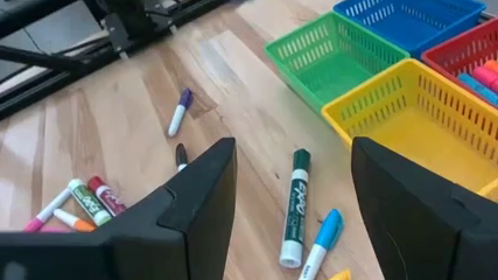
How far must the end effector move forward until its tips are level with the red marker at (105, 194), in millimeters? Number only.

267

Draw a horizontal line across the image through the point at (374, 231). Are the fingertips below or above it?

Above

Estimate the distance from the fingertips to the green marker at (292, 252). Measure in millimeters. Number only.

239

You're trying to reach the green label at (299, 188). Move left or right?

right

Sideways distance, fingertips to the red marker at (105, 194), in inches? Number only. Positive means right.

-7.3

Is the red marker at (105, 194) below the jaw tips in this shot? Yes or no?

Yes

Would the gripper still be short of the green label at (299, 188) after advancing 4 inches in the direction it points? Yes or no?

Yes

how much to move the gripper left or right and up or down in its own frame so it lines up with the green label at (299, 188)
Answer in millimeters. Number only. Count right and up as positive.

30, -163

